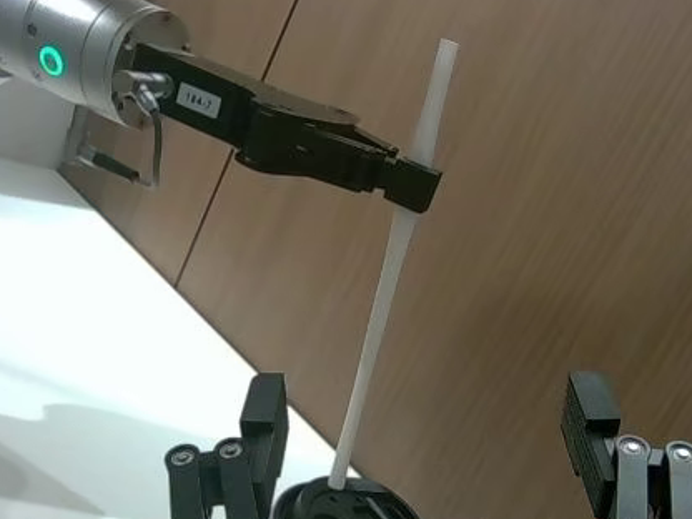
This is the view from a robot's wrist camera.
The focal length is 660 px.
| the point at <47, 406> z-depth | 51.9cm |
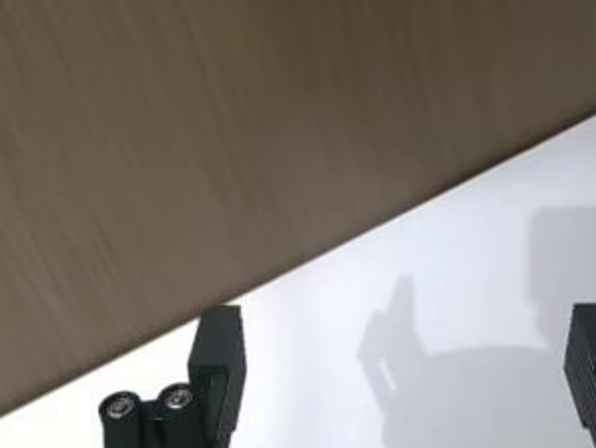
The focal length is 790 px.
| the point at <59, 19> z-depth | 32.7cm |
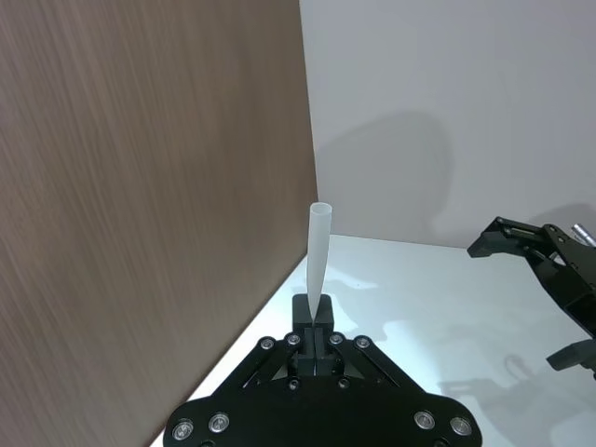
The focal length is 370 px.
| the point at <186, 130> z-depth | 42.0cm |
